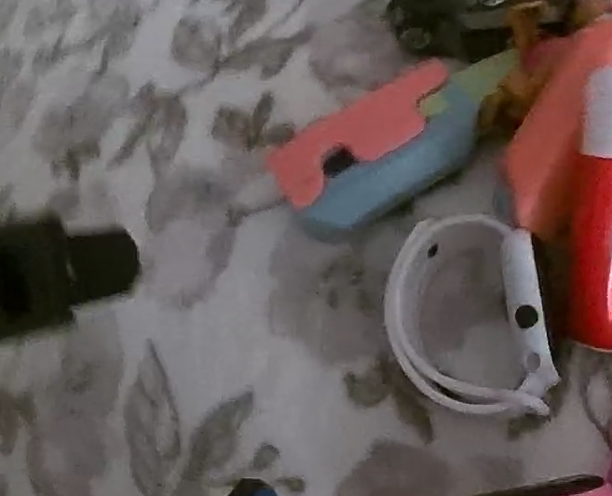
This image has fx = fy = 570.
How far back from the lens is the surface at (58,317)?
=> 9.0 cm
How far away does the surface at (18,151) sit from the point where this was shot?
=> 30.8 cm
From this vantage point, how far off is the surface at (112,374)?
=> 20.7 cm
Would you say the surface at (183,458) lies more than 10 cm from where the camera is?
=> Yes
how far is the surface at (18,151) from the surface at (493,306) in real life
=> 28.2 cm
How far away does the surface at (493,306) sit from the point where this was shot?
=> 16.4 cm
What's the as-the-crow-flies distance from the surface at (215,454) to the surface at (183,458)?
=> 1.3 cm
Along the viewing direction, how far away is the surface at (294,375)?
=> 17.9 cm
